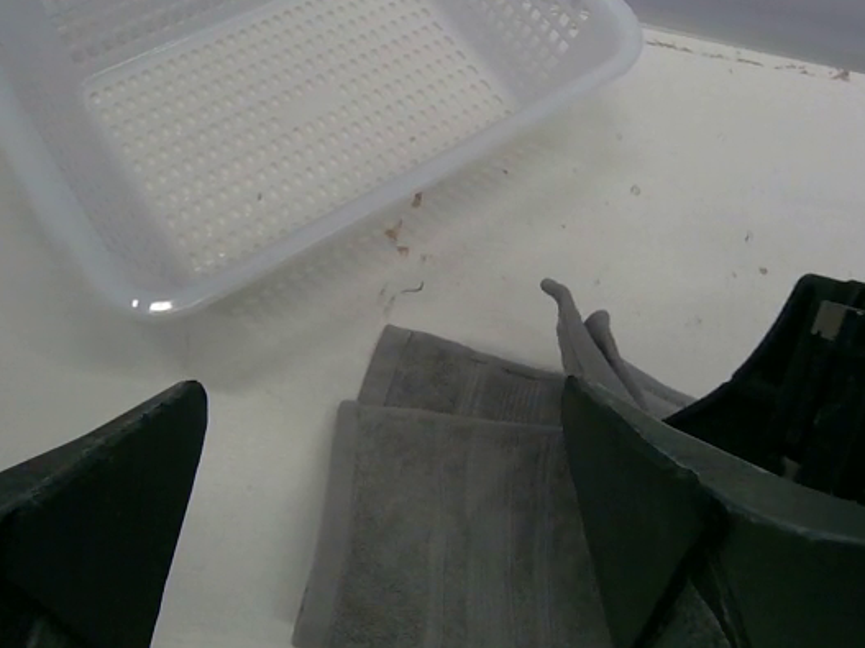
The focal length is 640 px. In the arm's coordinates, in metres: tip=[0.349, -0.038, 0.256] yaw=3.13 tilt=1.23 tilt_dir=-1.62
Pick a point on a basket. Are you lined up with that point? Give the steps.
Basket: at (215, 73)
Spot straight below the gripper: (356, 480)
Gap right in the picture ~ -0.111 m
Gap up in the picture ~ 0.278 m
Picture right, in the arm's axes = (cos(yaw), sin(yaw)) = (cos(3.13), sin(3.13)) = (-1.000, 0.012)
Picture up, in the arm's axes = (-sin(yaw), cos(yaw)) = (-0.012, -1.000)
Move = gap right * picture right + gap up * picture up = -0.111 * (-1.000, 0.012) + 0.278 * (-0.012, -1.000) = (0.108, -0.279) m
Target = tip + move = (0.349, -0.038) + (0.108, -0.279) = (0.457, -0.317) m
Length of the move = sqrt(0.108**2 + (-0.279)**2) = 0.299 m
Lined up (within 0.02 m)? 0.299 >= 0.02, so no
